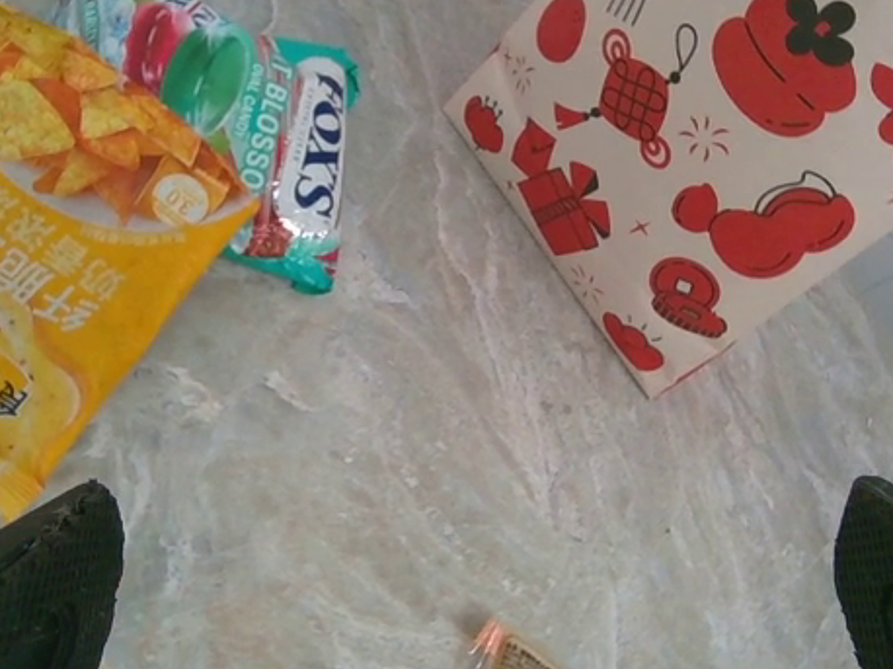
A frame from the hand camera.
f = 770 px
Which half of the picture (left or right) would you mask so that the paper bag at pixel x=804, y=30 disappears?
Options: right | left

right

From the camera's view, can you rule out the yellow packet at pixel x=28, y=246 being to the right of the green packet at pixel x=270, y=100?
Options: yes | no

yes

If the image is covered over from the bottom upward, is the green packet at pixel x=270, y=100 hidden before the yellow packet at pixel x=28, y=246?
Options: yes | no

no

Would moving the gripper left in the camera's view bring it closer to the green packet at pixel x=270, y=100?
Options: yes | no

yes

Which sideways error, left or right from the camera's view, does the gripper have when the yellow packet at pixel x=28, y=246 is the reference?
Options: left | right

right

